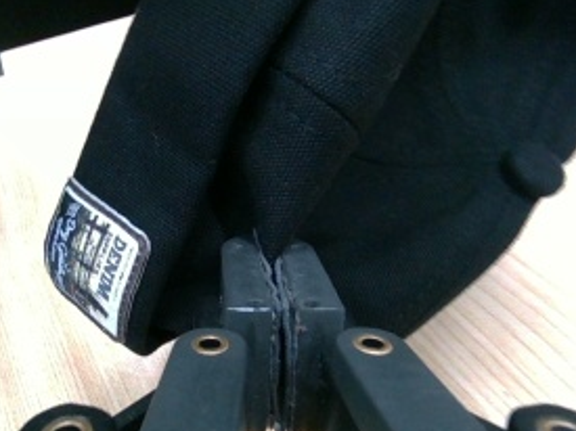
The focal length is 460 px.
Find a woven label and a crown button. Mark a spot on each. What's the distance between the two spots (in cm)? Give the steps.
Woven label: pixel (97, 260), depth ≈ 10.1 cm
Crown button: pixel (533, 170), depth ≈ 12.7 cm
Difference across the image ≈ 11.8 cm
Depth difference = 12.7 - 10.1 = 2.6 cm
Distance = √(difference across the image² + depth difference²) = √(11.8² + 2.6²) = 12.1 cm
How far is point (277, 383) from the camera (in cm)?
8.4
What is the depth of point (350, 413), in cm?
6.4
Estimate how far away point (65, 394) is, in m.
0.180
